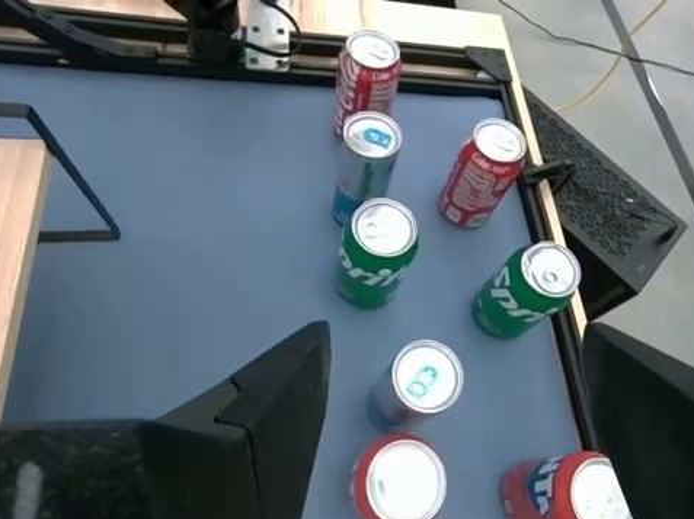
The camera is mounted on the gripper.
**Is rightward gripper motion going to take it away from the red can located at x=405, y=480? (yes/no)**
yes

**Looking through the camera, how would the small blue can located at x=422, y=381 have to move, left/right, up/down and forward/back, to end up at the red can located at x=405, y=480? (Unit: cm)**
left: 1.2 cm; down: 5.8 cm; back: 2.4 cm

